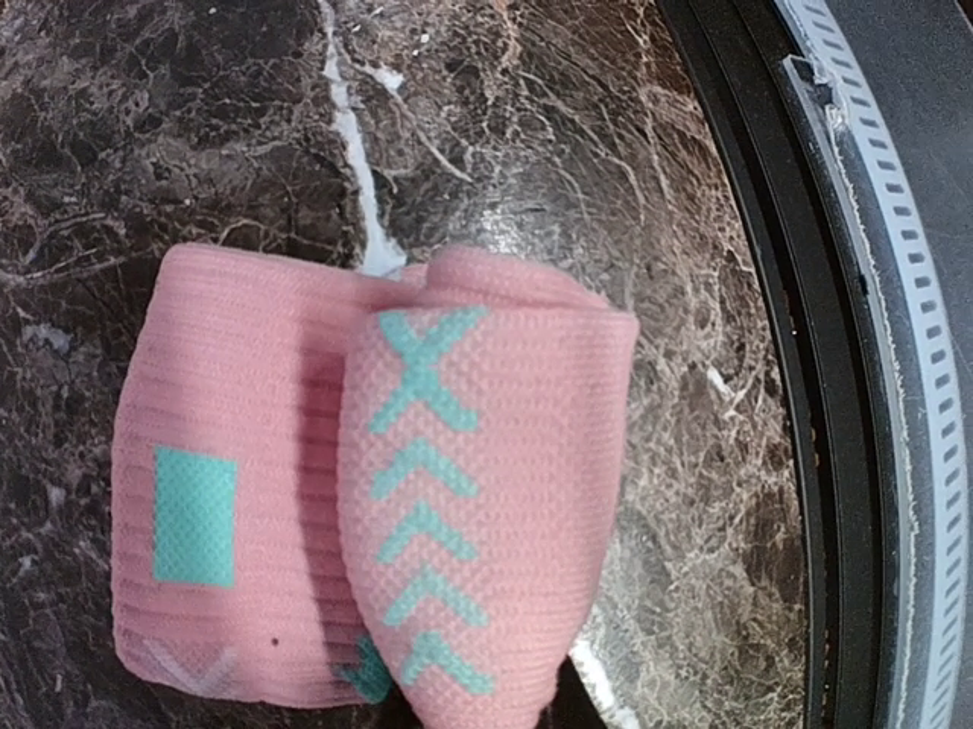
Q1. How far is the rolled pink sock located at (x=382, y=503) from the end effector fingertips (cm)? Digits only.
A1. 5.0

